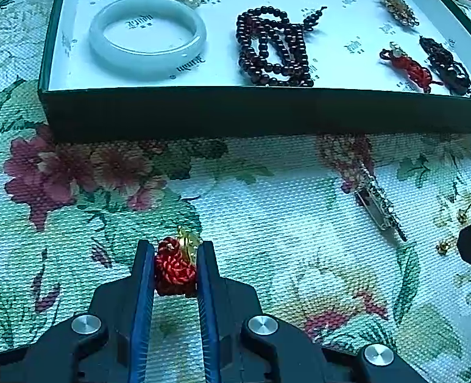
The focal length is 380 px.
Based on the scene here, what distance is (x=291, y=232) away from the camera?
0.164 meters

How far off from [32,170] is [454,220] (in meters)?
0.222

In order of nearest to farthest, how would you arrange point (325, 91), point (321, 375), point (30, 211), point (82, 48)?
point (321, 375) < point (30, 211) < point (325, 91) < point (82, 48)

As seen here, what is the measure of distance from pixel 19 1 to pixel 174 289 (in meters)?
0.233

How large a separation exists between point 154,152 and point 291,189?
6.7 centimetres

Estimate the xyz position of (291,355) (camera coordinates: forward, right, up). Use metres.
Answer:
(0.074, 0.013, -0.035)

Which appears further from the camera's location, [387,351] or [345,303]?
[345,303]

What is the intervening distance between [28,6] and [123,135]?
0.145 metres

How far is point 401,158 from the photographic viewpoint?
0.204m

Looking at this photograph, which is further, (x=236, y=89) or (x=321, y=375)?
(x=236, y=89)

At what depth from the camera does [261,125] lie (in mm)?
179

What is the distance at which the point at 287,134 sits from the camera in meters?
0.191

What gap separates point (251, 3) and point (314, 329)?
22.0 cm

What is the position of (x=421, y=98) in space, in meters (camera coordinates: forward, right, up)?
(0.182, 0.102, 0.047)

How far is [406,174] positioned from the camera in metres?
0.198

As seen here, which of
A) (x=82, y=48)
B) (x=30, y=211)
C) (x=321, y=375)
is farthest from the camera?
(x=82, y=48)

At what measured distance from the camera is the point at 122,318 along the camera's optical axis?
0.082m

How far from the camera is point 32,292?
0.411 feet

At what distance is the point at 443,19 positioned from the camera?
0.294 m

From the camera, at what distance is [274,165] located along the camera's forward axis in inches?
7.12

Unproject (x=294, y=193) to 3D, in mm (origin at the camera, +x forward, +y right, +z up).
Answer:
(175, 28, -1)

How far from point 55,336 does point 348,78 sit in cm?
21.9
